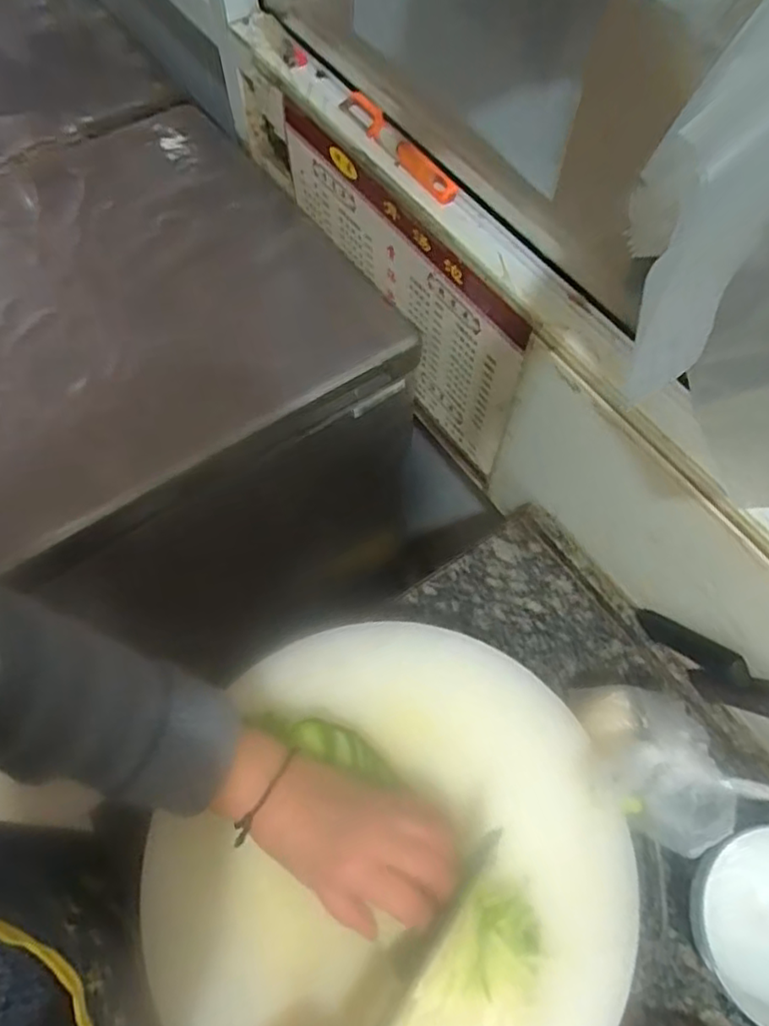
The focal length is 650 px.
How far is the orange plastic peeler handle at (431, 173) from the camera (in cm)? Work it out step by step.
Edge pixels: (397, 145), (454, 200)
Physical span: about 7.8 cm
Span in pixels = sqrt((454 - 397)^2 + (200 - 145)^2) = 79 px
Depth = focal length * physical span / span in pixels = 650 * 7.8 / 79 = 64.2 cm
